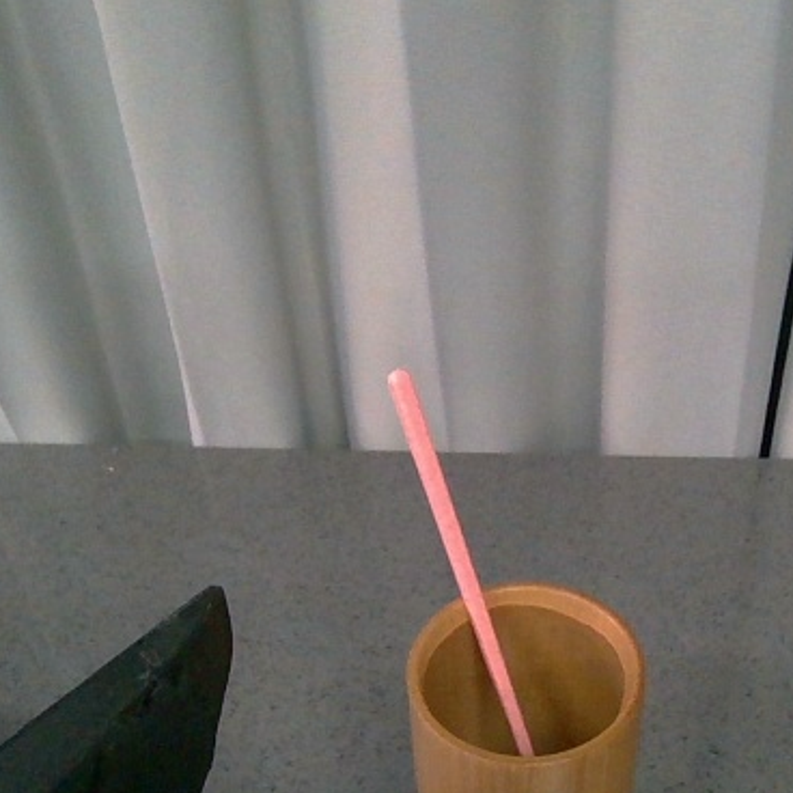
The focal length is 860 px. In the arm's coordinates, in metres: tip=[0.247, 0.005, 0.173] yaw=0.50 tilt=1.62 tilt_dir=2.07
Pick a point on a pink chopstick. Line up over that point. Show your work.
Pink chopstick: pixel (399, 382)
Spot straight below the gripper: below the image
Offset right in the image ≈ -0.044 m
Offset up in the image ≈ 0.190 m
Image right, in the arm's axes = (cos(yaw), sin(yaw)) = (cos(0.50), sin(0.50)) = (0.878, 0.479)
Image up, in the arm's axes = (-sin(yaw), cos(yaw)) = (-0.479, 0.878)
Move = offset right × image right + offset up × image up = -0.044 × (0.878, 0.479) + 0.190 × (-0.479, 0.878) = (-0.130, 0.146) m
Target = tip + move = (0.247, 0.005) + (-0.130, 0.146) = (0.117, 0.151) m
Length of the move = √((-0.130)² + 0.146²) = 0.195 m
Lined up already (within 0.02 m)? 0.195 ≥ 0.02, so no
